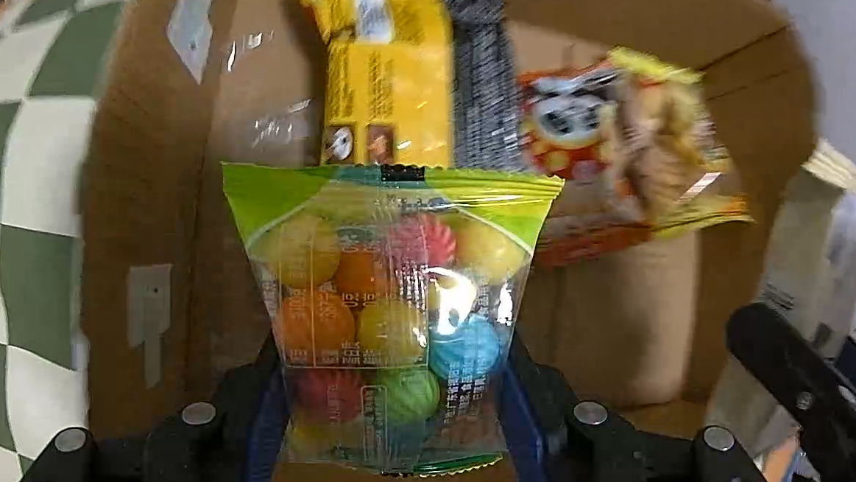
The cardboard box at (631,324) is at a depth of 25.9 cm.
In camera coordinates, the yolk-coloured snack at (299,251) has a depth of 9.2 cm.
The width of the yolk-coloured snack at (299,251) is 1.6 cm.
